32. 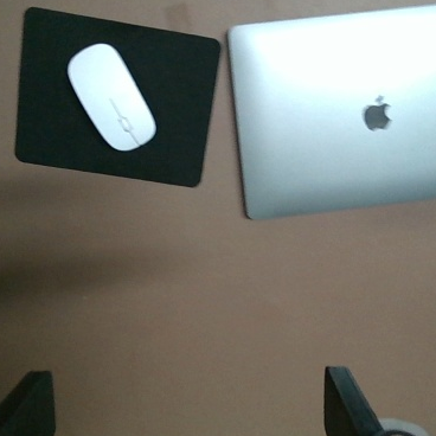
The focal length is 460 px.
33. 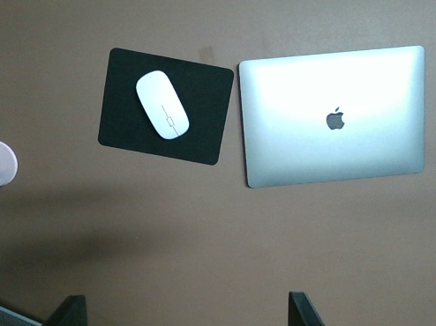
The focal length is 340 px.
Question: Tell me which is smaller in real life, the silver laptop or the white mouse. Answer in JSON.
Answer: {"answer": "white mouse"}

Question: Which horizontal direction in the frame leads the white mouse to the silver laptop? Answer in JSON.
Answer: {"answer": "right"}

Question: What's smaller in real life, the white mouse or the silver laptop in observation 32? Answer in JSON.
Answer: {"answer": "white mouse"}

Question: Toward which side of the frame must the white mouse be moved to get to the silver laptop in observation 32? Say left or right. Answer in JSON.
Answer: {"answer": "right"}

